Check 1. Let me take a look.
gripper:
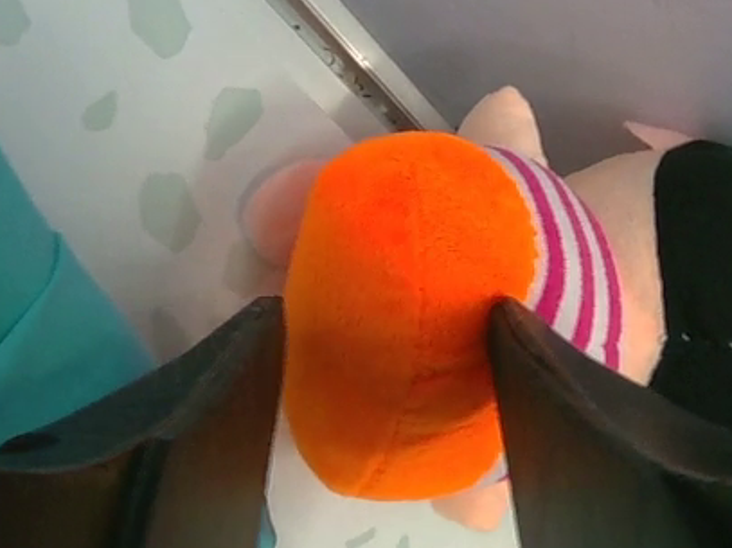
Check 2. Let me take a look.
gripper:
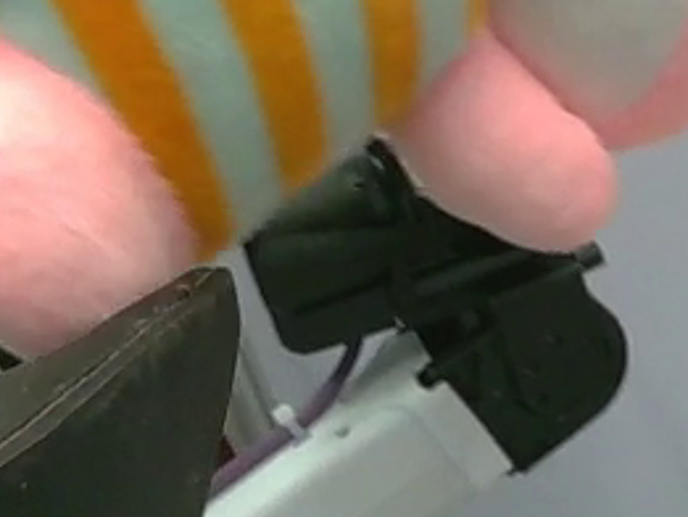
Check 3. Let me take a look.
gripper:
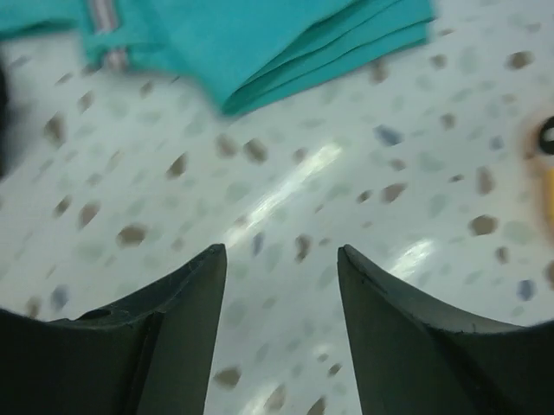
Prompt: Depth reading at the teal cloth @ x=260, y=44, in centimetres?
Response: 23.1 cm

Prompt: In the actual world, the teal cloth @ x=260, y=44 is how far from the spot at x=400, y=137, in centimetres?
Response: 12.5 cm

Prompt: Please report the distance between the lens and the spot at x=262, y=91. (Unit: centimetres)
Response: 25.6 cm

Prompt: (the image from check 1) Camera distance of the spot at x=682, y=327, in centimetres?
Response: 16.8 cm

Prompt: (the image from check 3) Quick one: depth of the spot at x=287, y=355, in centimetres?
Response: 25.0 cm

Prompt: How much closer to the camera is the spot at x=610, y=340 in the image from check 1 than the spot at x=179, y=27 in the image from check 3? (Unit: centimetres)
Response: 7.7 cm

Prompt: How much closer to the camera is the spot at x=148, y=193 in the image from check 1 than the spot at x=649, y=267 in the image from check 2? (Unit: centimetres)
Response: 50.1 cm

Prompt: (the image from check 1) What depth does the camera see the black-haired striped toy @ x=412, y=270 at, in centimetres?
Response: 13.6 cm

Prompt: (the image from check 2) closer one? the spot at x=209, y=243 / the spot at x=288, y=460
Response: the spot at x=209, y=243

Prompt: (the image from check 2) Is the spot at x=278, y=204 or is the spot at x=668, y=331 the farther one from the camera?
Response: the spot at x=668, y=331

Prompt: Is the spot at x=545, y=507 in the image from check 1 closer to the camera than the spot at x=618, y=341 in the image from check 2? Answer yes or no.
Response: yes

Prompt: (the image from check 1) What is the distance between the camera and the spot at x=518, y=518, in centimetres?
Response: 11.7 cm

